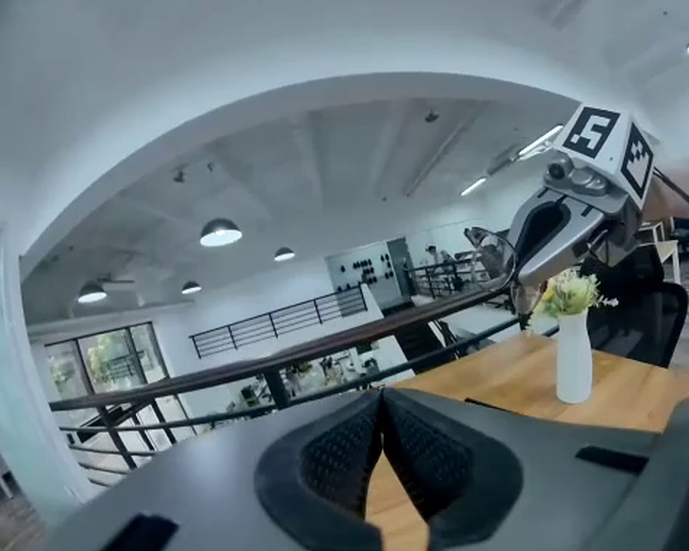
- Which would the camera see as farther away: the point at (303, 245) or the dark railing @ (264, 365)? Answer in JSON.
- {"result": "point at (303, 245)"}
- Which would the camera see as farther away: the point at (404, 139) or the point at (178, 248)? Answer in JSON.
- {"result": "point at (178, 248)"}
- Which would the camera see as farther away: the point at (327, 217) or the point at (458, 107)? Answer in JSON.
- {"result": "point at (327, 217)"}
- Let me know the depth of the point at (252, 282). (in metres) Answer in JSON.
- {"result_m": 7.07}
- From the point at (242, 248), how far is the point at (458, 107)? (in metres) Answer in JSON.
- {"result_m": 6.60}
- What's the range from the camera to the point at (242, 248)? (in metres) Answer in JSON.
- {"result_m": 6.62}
